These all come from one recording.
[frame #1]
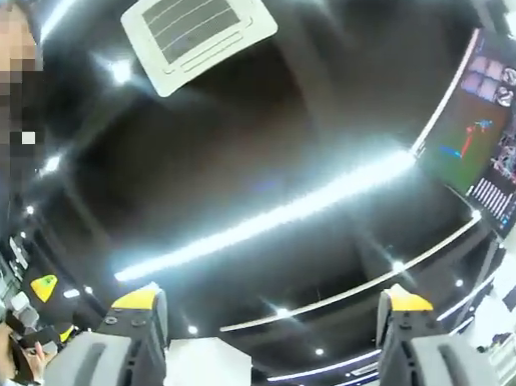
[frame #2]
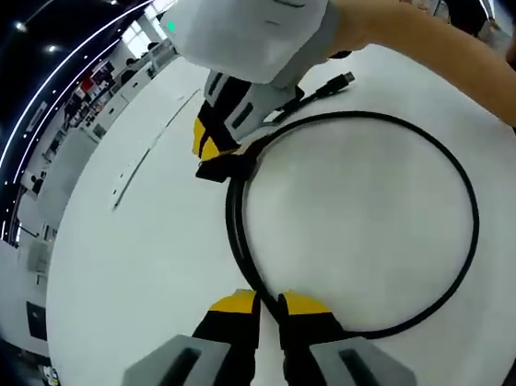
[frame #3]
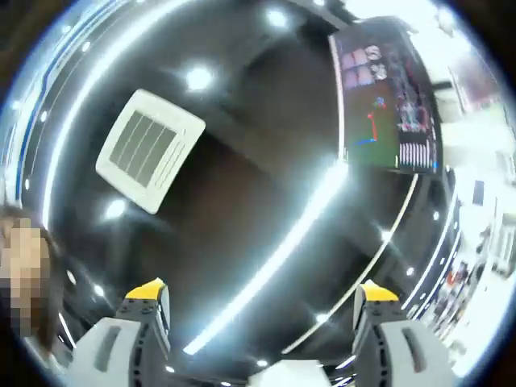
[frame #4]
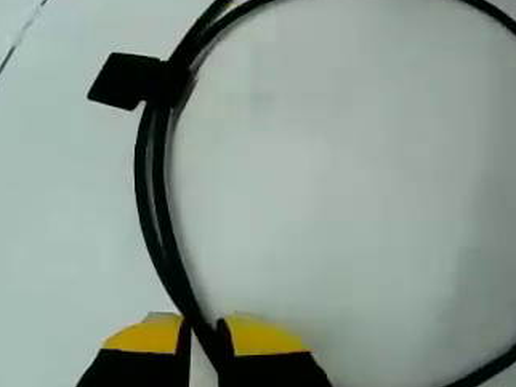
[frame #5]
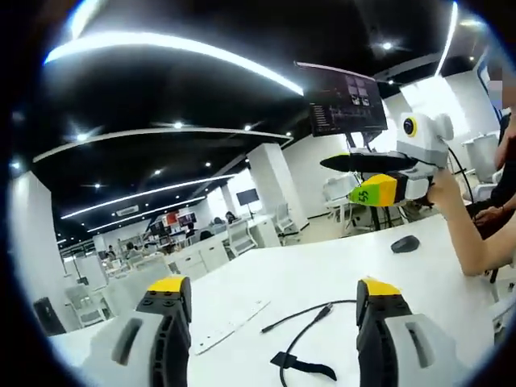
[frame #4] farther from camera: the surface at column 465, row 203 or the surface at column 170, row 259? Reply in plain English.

Depth comparison of the surface at column 465, row 203 and the surface at column 170, row 259: the farther is the surface at column 170, row 259.

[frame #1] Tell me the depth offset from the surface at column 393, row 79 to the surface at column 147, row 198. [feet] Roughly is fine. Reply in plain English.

The depth of the surface at column 147, row 198 exceeds that of the surface at column 393, row 79 by 2 feet.

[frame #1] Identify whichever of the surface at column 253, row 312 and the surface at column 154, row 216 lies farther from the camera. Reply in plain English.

Checking the surface at column 253, row 312 against the surface at column 154, row 216, the farther from the camera turns out to be the surface at column 253, row 312.

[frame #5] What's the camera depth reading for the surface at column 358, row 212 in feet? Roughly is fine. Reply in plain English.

The distance from the camera to the surface at column 358, row 212 is 9 feet.

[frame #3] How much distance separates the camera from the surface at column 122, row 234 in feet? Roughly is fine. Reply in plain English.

From the look of it, the surface at column 122, row 234 is 5 feet from the camera.

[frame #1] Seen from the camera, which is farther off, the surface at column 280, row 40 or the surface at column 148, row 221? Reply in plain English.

Between the surface at column 280, row 40 and the surface at column 148, row 221, the greater distance from the camera belongs to the surface at column 148, row 221.

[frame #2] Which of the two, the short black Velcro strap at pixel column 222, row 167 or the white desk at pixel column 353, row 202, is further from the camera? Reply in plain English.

Checking the short black Velcro strap at pixel column 222, row 167 against the white desk at pixel column 353, row 202, the farther from the camera turns out to be the short black Velcro strap.

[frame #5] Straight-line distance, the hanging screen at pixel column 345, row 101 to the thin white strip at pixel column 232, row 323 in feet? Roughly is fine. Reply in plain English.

Taking depth into account, the hanging screen at pixel column 345, row 101 and the thin white strip at pixel column 232, row 323 are 3 feet apart.

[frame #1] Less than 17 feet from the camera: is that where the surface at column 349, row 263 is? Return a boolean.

true

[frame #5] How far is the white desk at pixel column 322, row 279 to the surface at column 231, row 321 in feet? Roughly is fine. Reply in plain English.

The straight-line distance between the white desk at pixel column 322, row 279 and the surface at column 231, row 321 is 1 foot.

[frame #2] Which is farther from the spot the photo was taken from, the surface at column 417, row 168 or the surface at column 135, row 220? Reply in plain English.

Given the surface at column 417, row 168 and the surface at column 135, row 220, the farther one from the lens is the surface at column 135, row 220.

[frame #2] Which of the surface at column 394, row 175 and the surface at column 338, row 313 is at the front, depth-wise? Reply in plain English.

Comparing the surface at column 394, row 175 and the surface at column 338, row 313, the smaller distance from the camera belongs to the surface at column 338, row 313.

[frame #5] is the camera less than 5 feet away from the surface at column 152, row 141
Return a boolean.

false

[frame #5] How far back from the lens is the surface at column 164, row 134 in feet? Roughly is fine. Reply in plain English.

Along the camera's viewing axis, the surface at column 164, row 134 is 8 feet out.

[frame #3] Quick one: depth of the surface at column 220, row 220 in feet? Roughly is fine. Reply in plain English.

The surface at column 220, row 220 has a depth from the camera of 6 feet.

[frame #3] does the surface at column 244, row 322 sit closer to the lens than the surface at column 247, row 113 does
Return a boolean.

false

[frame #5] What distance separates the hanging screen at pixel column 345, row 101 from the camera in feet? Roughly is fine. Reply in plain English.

The range from the camera to the hanging screen at pixel column 345, row 101 is 2 feet.

